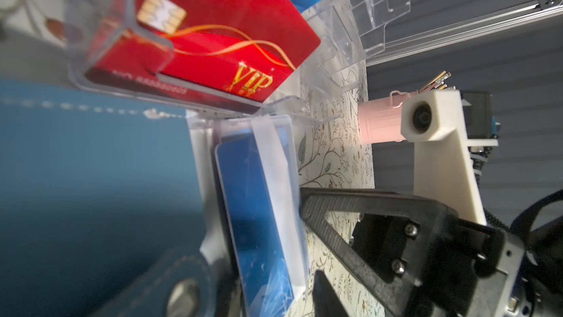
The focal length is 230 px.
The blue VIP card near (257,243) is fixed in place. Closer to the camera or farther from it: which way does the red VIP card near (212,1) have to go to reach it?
farther

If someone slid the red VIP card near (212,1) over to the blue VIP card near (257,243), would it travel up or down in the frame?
down

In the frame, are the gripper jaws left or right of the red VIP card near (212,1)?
right

